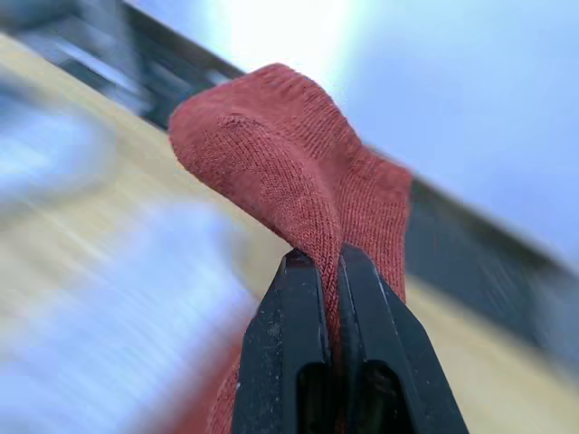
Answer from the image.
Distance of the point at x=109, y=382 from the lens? 167 mm
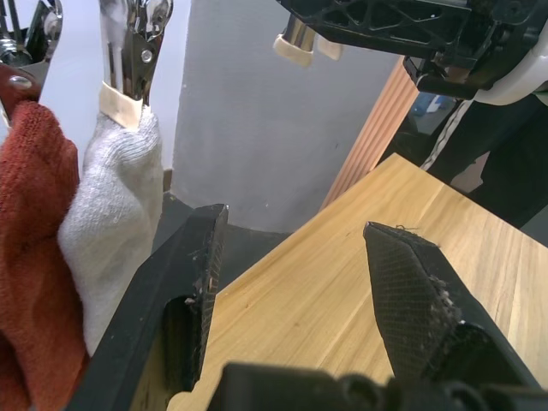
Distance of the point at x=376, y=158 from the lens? 505 mm
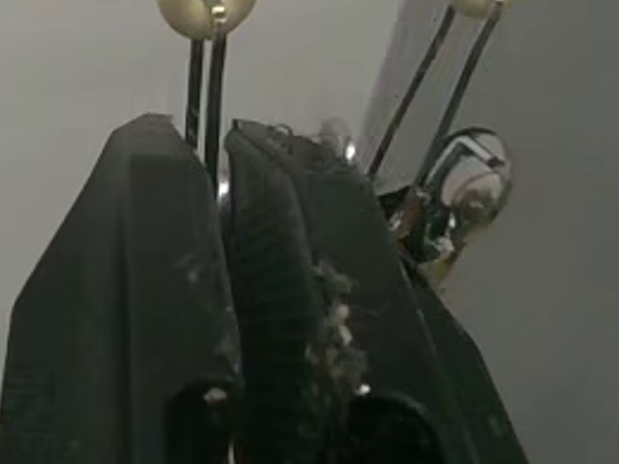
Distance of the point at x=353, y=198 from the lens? 84 mm
